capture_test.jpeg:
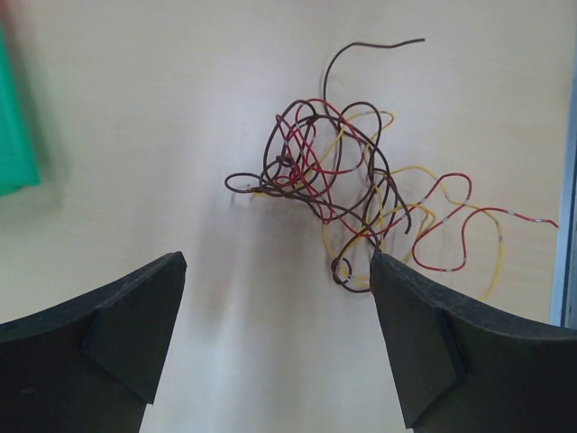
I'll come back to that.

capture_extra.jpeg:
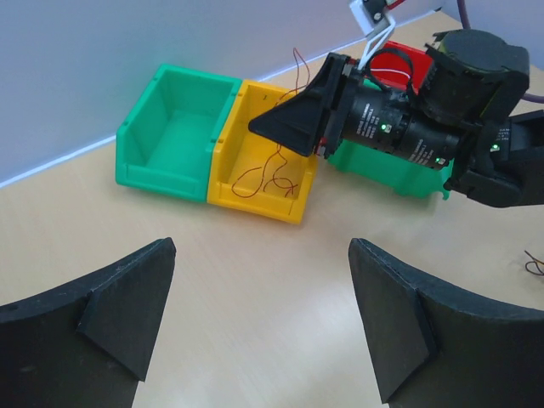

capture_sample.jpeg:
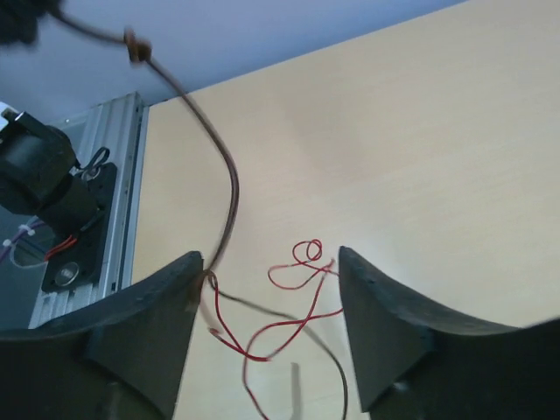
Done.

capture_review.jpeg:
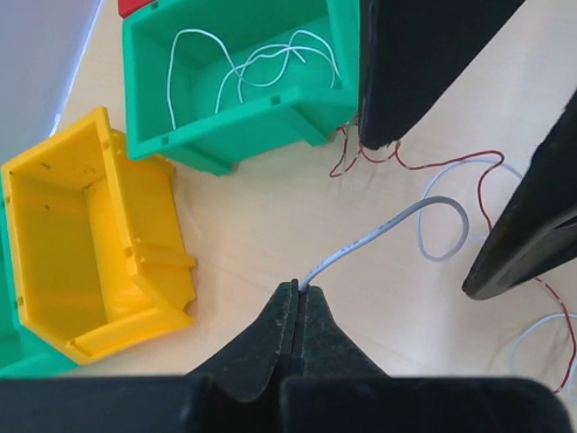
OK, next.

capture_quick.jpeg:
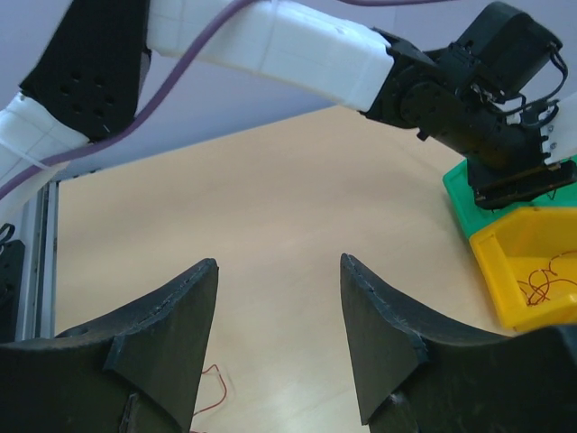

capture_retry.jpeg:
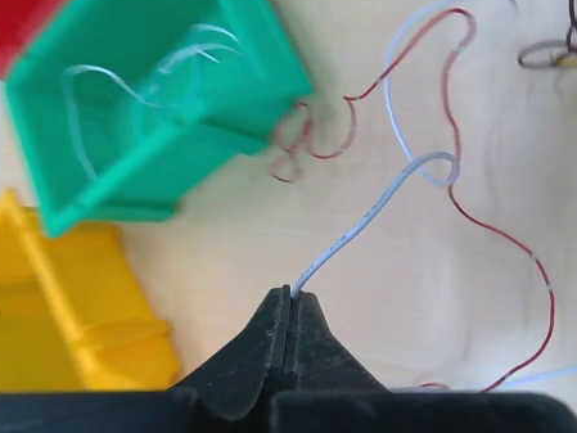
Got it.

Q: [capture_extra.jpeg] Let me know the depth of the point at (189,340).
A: 0.354 m
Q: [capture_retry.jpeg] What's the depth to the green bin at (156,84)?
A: 0.378 m
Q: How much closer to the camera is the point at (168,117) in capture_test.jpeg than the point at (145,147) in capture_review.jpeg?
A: 0.095 m
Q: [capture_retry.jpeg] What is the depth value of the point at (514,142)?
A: 0.255 m
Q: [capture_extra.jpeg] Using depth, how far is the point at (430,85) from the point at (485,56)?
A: 0.041 m
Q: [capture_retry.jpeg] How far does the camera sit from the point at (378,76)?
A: 0.294 m
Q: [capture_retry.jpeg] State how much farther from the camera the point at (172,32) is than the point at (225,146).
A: 0.056 m
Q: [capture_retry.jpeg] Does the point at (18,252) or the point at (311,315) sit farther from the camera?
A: the point at (18,252)
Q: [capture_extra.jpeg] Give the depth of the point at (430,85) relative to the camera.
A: 0.272 m
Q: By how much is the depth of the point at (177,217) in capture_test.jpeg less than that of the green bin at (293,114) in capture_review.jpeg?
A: 0.071 m
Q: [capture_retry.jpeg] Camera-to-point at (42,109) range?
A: 0.353 m
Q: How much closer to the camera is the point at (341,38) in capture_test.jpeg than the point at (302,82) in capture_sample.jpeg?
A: 0.276 m
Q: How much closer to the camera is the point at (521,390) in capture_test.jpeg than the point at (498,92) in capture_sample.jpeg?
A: 0.361 m
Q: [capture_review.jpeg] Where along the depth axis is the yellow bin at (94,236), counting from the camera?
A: 0.450 m
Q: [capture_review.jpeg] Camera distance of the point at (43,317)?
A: 0.372 m
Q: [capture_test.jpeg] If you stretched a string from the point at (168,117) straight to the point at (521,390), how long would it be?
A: 0.242 m
